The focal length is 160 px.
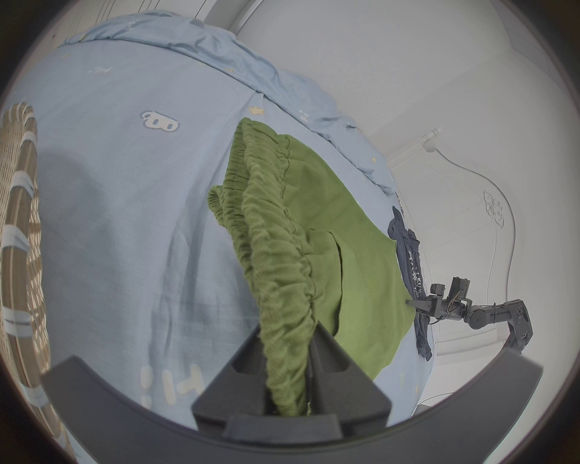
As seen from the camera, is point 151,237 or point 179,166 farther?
point 179,166

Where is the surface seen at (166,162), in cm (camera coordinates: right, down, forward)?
(-12.0, -6.8, 12.1)

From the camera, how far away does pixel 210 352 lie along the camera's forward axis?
3.59 inches

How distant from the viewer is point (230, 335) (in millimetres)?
106

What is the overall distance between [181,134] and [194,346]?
211mm

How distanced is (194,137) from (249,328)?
21.2cm

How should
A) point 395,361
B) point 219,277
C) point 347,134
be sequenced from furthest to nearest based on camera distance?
point 347,134, point 395,361, point 219,277

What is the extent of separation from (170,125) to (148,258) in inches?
6.15

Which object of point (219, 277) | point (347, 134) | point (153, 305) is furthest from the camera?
point (347, 134)

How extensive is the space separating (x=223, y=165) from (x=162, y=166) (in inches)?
2.63

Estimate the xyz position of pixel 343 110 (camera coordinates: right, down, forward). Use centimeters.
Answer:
(49.7, -111.8, 117.1)

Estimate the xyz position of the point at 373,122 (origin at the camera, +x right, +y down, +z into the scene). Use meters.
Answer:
(0.836, -1.095, 1.244)

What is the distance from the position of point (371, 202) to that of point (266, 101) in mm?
431

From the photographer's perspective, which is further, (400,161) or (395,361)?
(400,161)

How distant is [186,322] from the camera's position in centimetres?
9.1

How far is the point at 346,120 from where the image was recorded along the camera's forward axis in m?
0.518

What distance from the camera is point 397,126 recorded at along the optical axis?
1127mm

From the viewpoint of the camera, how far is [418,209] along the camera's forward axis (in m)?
0.835

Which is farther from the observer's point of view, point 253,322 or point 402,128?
point 402,128

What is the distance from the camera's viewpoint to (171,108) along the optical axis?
0.462 ft

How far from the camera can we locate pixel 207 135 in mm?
164

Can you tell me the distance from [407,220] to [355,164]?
2.204 ft

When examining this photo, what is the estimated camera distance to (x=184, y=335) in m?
0.085
